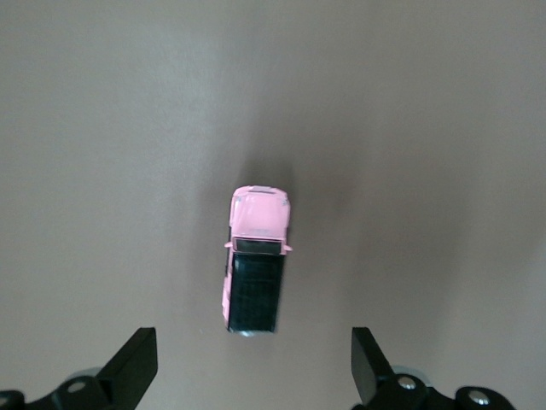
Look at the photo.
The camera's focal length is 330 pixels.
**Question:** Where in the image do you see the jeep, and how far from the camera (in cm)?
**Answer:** [255, 268], 27 centimeters

